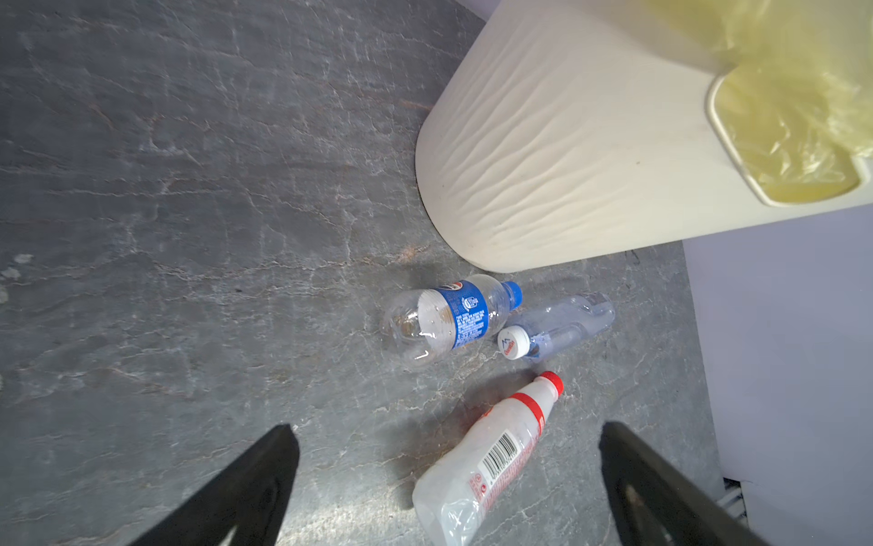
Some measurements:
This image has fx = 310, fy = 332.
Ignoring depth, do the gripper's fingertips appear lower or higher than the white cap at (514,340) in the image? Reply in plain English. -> The gripper's fingertips are lower in the image.
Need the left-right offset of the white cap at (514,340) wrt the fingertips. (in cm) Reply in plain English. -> My estimate is 7.9 cm right.
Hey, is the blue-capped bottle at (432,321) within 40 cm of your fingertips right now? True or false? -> true
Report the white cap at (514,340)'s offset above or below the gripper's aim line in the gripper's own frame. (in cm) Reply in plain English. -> The up/down move of the end effector in its own frame that lines it up with the white cap at (514,340) is 12.0 cm down.
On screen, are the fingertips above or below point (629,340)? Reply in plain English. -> In the photo, the fingertips are below point (629,340).
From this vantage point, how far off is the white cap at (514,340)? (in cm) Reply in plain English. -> It's 32.4 cm away.
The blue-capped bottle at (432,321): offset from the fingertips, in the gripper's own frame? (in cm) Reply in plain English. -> It's 0.5 cm left, 6.0 cm down and 14.5 cm forward in the gripper's frame.
